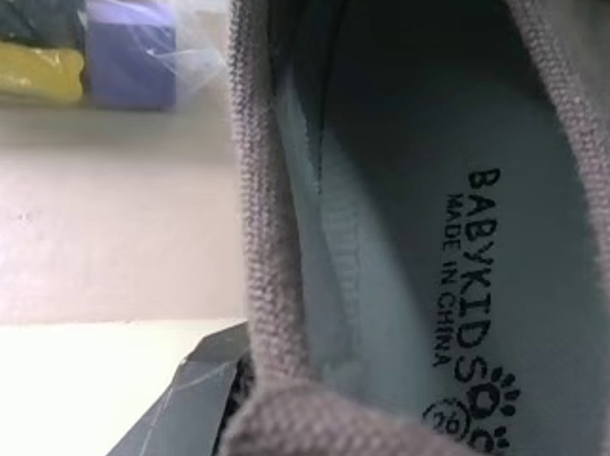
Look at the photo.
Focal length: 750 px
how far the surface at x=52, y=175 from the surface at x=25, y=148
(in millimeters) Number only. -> 27
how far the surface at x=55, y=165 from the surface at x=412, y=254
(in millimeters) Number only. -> 312
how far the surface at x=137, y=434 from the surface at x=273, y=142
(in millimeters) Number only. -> 31
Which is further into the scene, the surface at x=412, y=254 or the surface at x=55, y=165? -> surface at x=55, y=165
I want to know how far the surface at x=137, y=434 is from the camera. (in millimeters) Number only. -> 72
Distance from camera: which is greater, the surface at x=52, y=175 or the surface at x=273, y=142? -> surface at x=52, y=175
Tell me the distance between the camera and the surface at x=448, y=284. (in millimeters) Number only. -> 101
